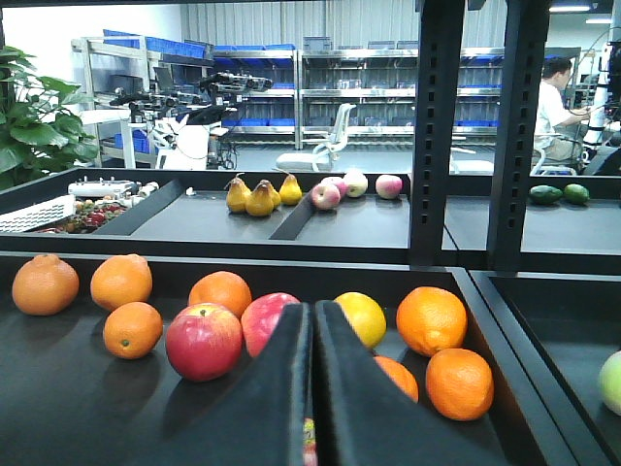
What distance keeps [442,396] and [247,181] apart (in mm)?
1157

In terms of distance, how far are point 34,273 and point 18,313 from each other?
0.090 meters

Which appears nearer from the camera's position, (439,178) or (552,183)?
(439,178)

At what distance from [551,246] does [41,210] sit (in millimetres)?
1237

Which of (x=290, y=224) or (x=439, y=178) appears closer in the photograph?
(x=439, y=178)

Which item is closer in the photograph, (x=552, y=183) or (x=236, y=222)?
(x=236, y=222)

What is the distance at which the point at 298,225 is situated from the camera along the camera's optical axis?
119.8cm

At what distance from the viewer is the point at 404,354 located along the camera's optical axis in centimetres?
66.1

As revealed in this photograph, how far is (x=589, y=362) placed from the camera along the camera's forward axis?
64.4 cm

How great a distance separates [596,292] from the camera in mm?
741

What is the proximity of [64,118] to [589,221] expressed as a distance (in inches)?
91.48

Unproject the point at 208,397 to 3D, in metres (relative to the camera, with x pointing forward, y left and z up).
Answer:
(0.572, 0.128, -0.208)

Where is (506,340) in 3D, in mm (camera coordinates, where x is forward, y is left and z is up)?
(579, -226, -141)

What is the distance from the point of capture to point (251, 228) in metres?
1.208

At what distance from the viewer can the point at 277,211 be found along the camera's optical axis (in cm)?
135.6

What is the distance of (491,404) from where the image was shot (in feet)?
1.741

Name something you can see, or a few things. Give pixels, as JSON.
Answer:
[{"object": "apple", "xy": [309, 442]}]

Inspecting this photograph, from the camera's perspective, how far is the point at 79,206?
131.6cm
